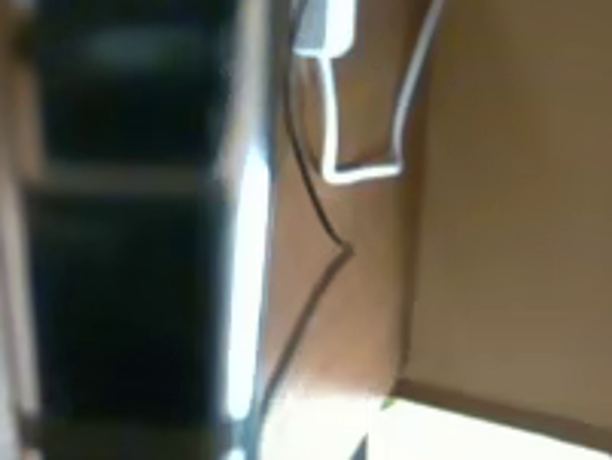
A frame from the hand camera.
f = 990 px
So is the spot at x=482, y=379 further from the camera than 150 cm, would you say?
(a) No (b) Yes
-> (a)
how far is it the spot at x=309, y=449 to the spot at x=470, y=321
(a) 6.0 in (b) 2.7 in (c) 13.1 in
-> (c)
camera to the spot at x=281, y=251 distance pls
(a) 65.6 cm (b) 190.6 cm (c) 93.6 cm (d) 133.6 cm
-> (a)
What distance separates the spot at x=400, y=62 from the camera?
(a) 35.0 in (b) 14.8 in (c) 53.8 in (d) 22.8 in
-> (a)
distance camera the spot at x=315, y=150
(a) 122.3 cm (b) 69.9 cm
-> (b)
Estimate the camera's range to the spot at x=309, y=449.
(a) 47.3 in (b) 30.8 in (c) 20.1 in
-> (b)
